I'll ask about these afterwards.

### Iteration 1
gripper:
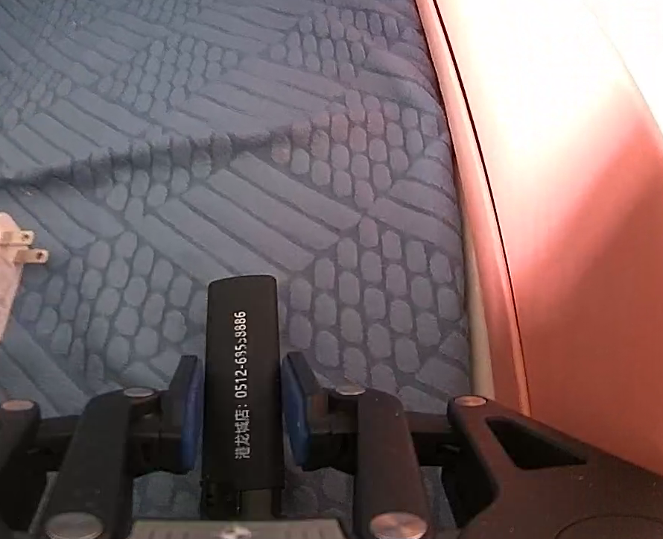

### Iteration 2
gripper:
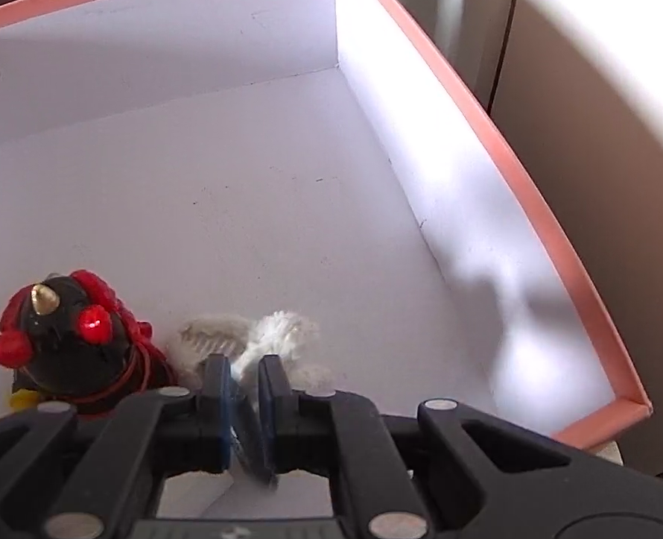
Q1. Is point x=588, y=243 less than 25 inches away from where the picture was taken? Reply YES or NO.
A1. YES

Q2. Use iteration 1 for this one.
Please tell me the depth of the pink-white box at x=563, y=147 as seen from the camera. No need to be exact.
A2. 5 inches

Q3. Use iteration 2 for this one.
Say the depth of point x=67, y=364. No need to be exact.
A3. 8 inches

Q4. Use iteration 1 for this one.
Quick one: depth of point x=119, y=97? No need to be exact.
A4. 10 inches

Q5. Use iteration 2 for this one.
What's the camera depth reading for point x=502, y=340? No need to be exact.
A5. 10 inches

